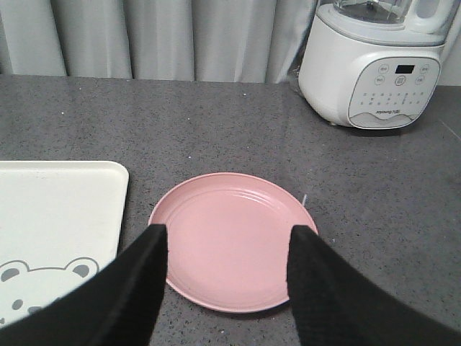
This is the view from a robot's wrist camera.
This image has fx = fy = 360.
The gap from the gripper tips to the pink plate is around 13.0 inches.
